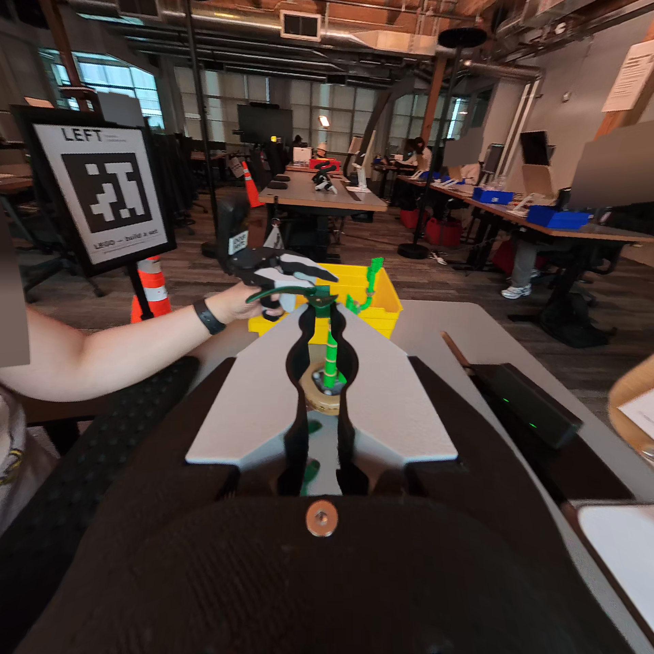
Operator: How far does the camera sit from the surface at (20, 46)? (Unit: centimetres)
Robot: 463.1 centimetres from the camera.
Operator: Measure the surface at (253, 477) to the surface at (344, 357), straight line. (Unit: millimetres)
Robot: Roughly 52 millimetres in a straight line.
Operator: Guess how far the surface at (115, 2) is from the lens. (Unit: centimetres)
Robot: The depth is 432.6 centimetres.
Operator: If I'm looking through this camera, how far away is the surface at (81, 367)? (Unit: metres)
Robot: Maybe 0.380 metres.
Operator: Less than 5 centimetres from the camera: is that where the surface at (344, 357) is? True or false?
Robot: False
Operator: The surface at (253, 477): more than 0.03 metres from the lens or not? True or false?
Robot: True
